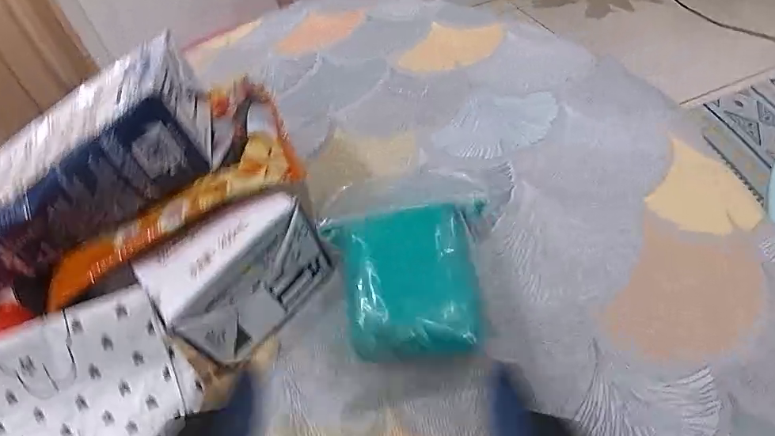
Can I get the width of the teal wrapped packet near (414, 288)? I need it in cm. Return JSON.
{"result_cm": 3.7}
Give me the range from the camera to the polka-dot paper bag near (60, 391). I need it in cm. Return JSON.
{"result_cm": 12.1}
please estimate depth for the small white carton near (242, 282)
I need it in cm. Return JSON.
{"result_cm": 15.0}
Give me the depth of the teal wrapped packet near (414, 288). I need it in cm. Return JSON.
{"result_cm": 13.1}
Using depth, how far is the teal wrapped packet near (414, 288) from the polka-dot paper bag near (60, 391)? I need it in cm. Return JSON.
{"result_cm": 11.1}
